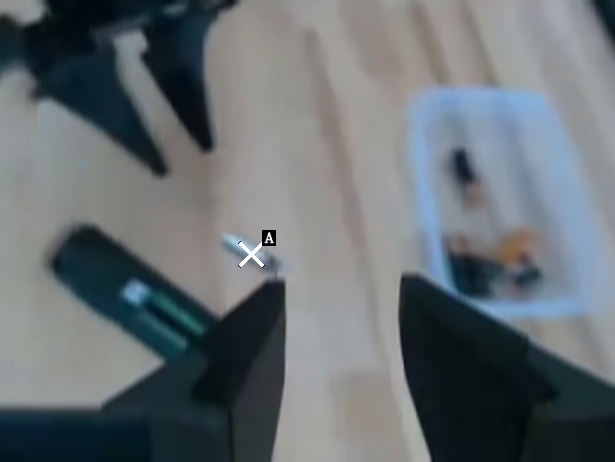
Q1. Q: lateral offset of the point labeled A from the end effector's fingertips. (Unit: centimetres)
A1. left 4.7cm

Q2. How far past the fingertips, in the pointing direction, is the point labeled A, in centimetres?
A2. 24.0cm

